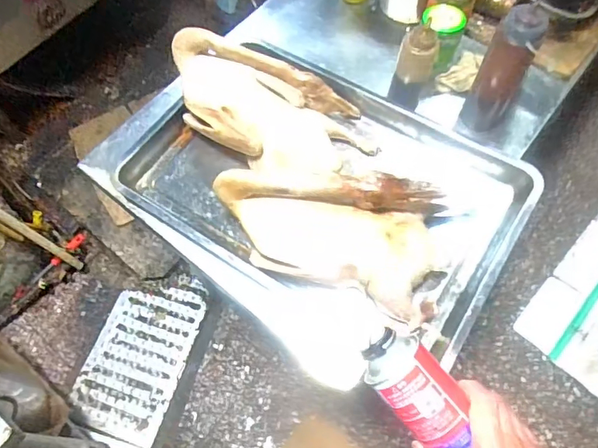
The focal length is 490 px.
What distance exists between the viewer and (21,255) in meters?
1.428

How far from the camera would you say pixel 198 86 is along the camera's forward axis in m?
0.809

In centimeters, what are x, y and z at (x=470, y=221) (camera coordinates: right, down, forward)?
(27.9, -0.4, 80.2)

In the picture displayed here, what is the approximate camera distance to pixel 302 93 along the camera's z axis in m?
0.835

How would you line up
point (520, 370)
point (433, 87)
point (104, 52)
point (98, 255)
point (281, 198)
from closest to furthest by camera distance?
point (281, 198)
point (433, 87)
point (520, 370)
point (98, 255)
point (104, 52)

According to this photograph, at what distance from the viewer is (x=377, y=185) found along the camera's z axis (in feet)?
2.170

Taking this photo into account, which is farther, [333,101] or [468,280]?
[333,101]

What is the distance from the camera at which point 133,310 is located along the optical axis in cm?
151.9

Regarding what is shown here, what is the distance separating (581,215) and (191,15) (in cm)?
159.4

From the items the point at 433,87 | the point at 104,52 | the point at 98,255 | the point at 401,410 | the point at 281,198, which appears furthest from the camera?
the point at 104,52

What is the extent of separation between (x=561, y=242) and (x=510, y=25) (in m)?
1.117

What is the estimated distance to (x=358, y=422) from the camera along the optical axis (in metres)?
1.397

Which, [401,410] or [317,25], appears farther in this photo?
[317,25]

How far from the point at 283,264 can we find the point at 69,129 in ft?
4.629

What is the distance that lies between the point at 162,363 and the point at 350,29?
1.063 m

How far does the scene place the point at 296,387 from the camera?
4.643 ft

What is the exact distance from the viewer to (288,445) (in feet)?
4.452

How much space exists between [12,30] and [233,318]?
1125 mm

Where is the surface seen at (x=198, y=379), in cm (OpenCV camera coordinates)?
(-29.3, 45.5, 142.3)

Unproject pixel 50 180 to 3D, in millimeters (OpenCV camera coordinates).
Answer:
(-863, -149, 1673)

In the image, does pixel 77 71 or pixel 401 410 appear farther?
pixel 77 71

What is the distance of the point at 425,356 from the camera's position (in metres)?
0.476

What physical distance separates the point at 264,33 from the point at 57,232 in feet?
3.106
